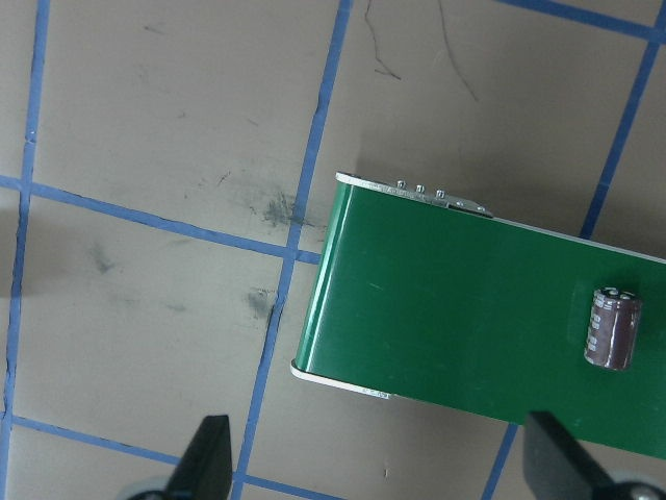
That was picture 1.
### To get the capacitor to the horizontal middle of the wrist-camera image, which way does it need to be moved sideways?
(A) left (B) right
A

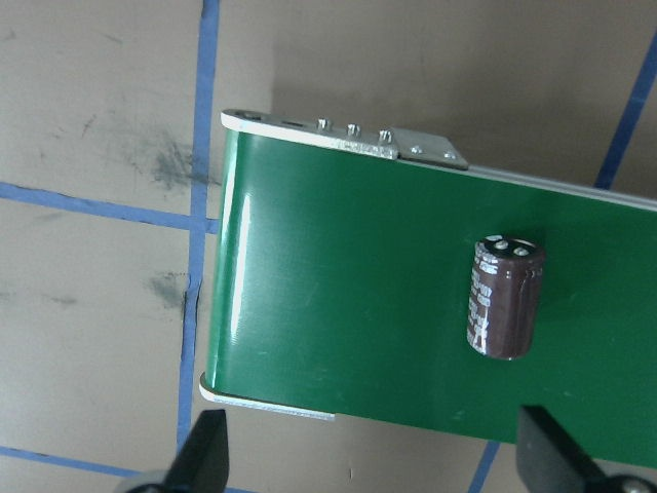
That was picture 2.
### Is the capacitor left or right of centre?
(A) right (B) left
A

